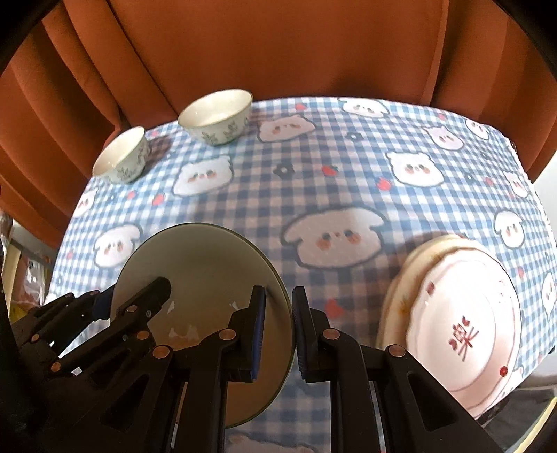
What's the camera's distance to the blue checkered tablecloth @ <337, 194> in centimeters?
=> Roughly 26.3 centimetres
